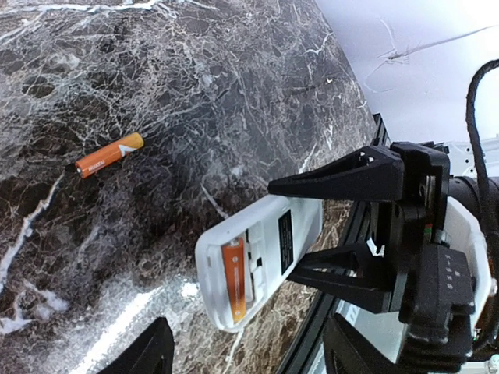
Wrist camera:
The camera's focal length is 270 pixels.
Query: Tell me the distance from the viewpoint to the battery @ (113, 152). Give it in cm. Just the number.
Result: 13.8
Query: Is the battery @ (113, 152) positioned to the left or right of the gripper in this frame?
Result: left
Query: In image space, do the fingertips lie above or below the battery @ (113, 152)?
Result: below
